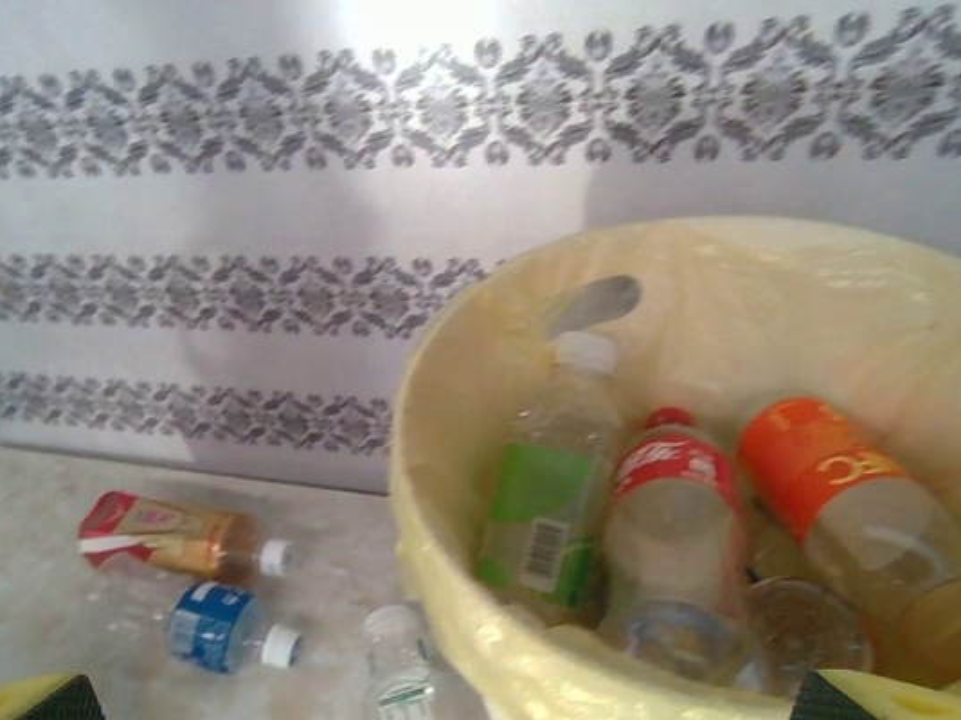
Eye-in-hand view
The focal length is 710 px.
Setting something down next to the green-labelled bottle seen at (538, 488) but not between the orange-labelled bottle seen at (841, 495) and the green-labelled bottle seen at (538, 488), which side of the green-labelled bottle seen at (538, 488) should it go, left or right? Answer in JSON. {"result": "left"}
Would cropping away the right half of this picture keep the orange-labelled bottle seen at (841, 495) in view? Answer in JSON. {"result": "no"}
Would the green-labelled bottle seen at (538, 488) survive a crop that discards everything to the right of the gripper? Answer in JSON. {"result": "no"}
